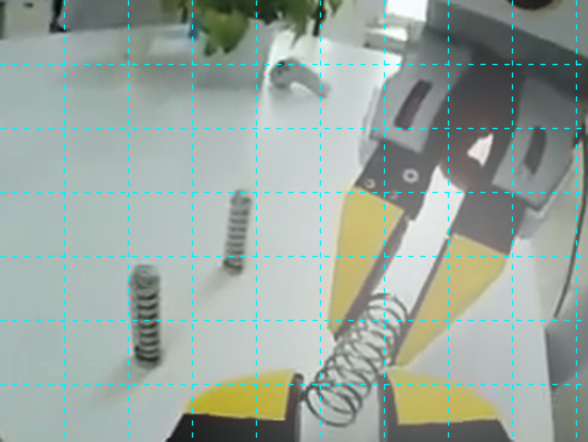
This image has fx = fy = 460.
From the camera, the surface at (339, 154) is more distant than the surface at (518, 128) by 40.8 centimetres.
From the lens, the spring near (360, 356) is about 13.9 centimetres away.
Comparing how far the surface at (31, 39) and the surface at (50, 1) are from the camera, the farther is the surface at (50, 1).
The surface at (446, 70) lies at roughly 16.7 centimetres from the camera.
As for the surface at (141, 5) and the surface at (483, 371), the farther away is the surface at (141, 5).
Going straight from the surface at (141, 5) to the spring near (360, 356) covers 151.2 centimetres.
